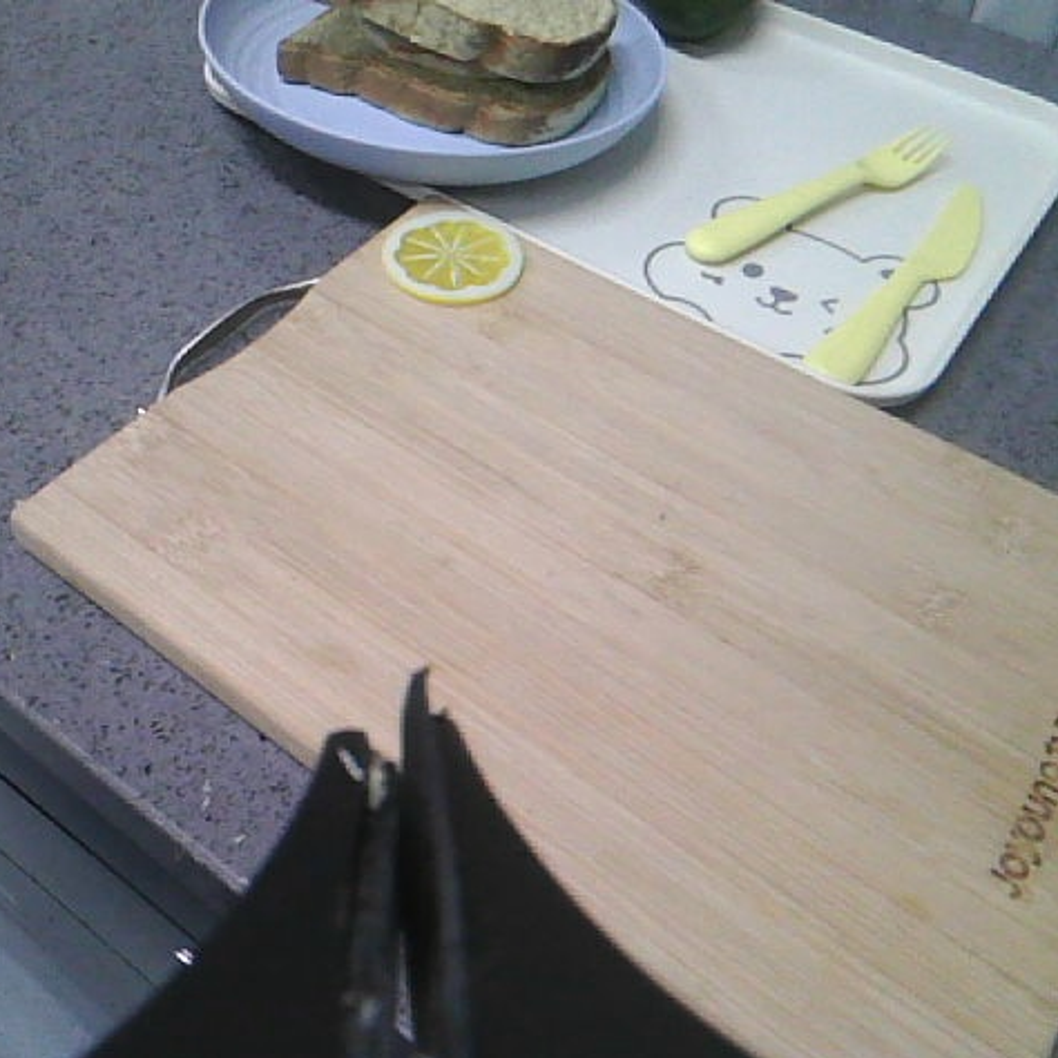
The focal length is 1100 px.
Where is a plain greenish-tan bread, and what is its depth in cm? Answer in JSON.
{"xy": [340, 54], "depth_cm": 51.8}
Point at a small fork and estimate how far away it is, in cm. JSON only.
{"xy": [909, 155], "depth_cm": 53.1}
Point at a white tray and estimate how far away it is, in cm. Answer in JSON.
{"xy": [762, 112], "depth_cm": 56.2}
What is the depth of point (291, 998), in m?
0.068
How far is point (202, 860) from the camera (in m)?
0.310
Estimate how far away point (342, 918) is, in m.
0.078
